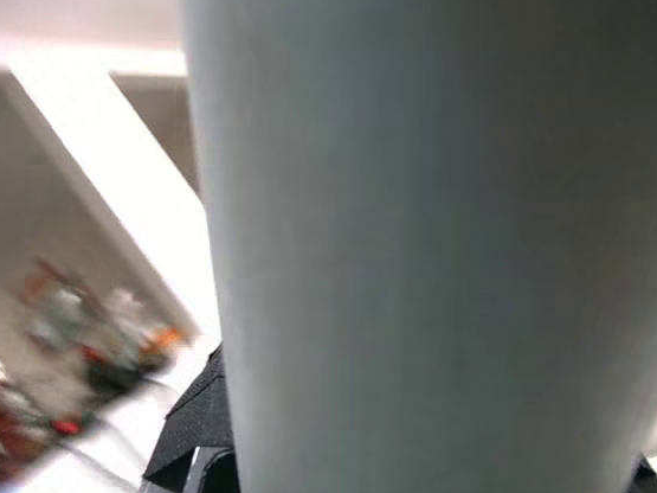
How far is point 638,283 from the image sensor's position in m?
0.045

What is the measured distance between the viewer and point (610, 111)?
0.127ft

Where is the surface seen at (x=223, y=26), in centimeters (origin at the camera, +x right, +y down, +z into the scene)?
(-1.0, -2.0, 4.3)

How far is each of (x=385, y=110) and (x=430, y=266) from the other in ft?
0.047

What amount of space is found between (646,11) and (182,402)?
0.075 m

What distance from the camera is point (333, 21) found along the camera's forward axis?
1.49 inches

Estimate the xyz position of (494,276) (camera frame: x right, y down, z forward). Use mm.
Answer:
(15, 3, 43)

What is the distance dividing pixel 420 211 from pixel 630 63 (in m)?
0.020

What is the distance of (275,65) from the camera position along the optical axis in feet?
0.136

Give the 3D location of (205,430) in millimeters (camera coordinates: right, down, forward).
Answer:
(-18, 27, 69)

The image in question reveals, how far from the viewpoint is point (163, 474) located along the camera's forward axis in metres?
0.065

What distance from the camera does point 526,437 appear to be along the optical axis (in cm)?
5.1

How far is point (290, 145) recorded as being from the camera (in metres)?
0.043

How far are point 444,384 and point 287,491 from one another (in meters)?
0.028

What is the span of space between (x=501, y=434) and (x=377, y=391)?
0.57 inches

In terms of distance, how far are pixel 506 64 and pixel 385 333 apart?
26mm

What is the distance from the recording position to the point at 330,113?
0.133 feet

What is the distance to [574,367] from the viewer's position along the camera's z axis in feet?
0.157
